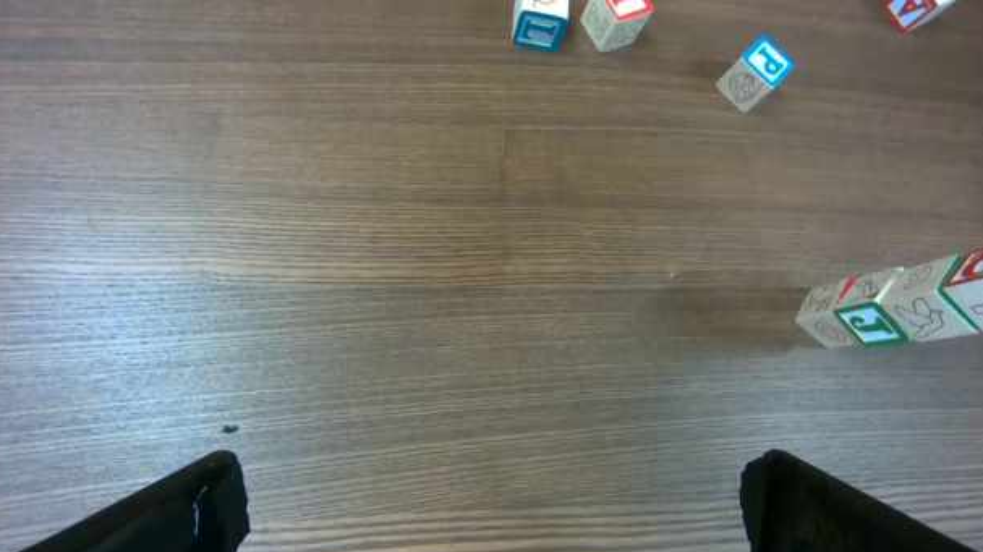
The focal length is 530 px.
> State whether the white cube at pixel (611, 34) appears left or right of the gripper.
The white cube at pixel (611, 34)? right.
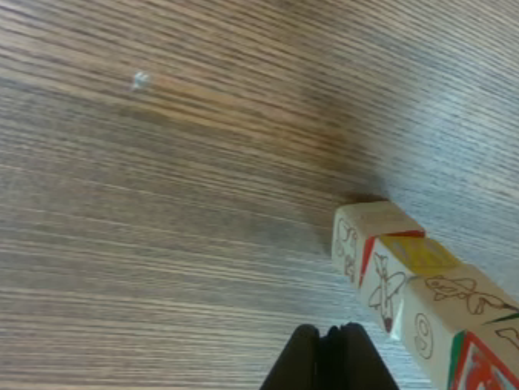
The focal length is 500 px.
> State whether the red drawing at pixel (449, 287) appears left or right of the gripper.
The red drawing at pixel (449, 287)? right.
